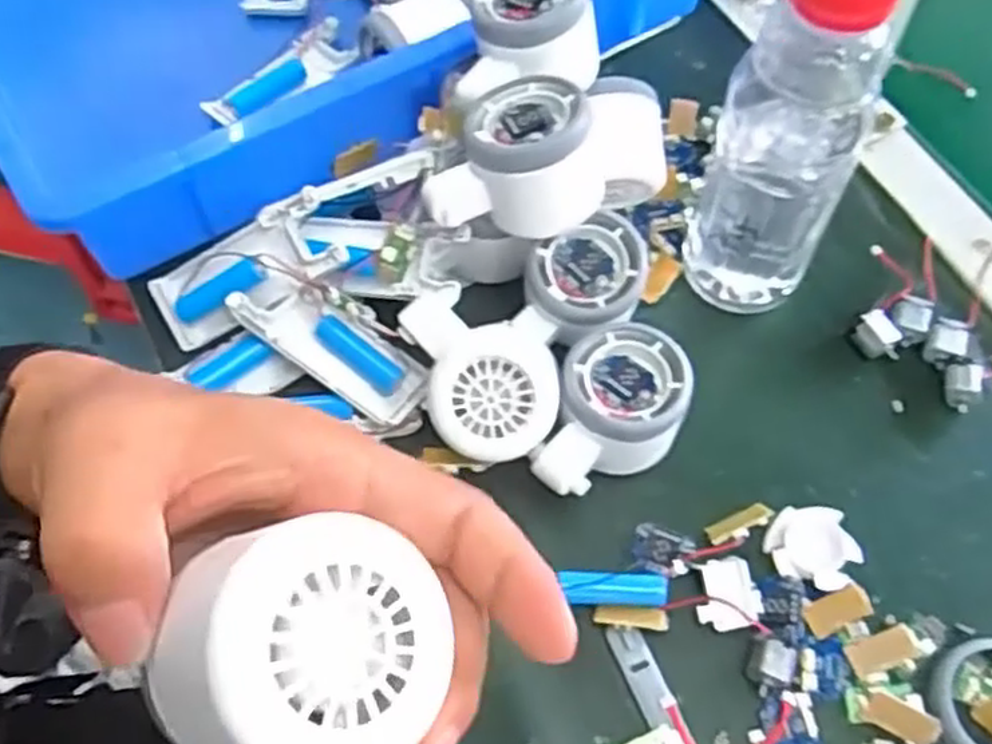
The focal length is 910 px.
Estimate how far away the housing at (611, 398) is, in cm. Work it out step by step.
Edge pixels: (640, 323), (582, 496)
Real span ≈ 8.7 cm
Apparent span = √((640 - 582)² + (496 - 323)²) = 182 px
Depth = focal length · real span / apparent span = 910 · 8.7 / 182 = 43.5 cm
